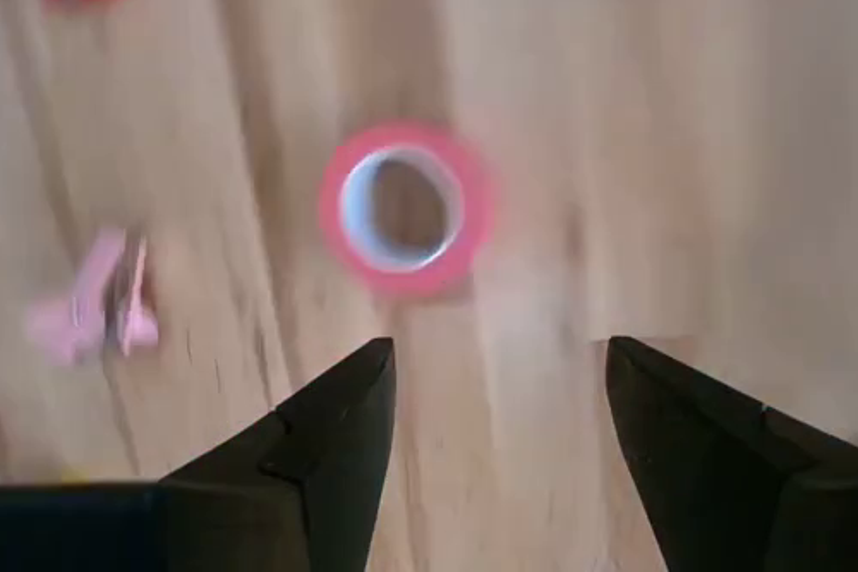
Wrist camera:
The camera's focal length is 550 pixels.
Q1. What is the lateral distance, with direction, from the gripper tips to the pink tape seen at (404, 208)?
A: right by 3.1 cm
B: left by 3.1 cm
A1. B

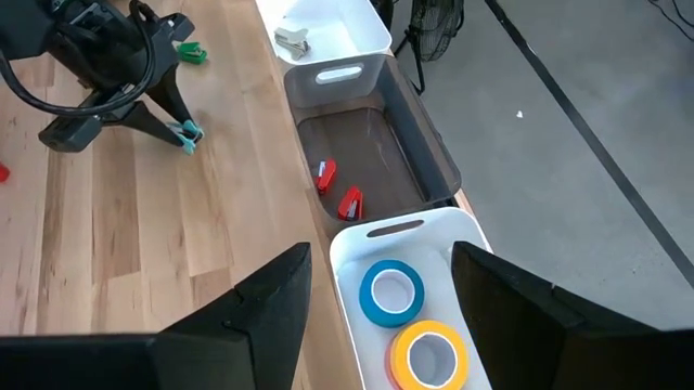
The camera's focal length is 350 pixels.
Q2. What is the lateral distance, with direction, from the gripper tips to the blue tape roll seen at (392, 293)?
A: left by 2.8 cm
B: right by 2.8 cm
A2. B

